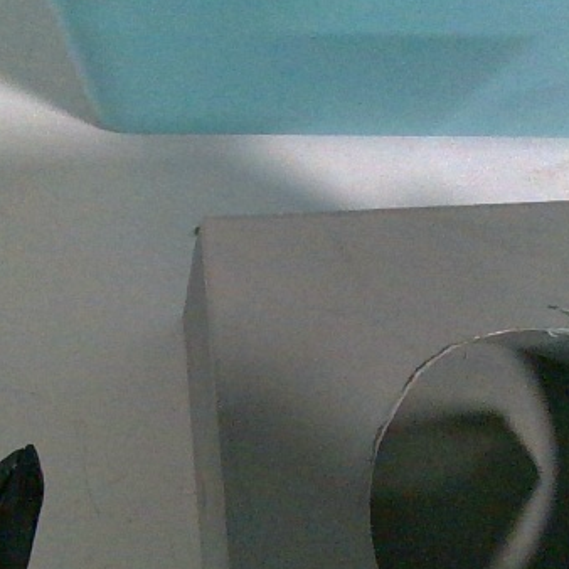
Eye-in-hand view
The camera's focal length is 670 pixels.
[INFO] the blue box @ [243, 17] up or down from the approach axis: Up.
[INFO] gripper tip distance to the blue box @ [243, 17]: 8 cm.
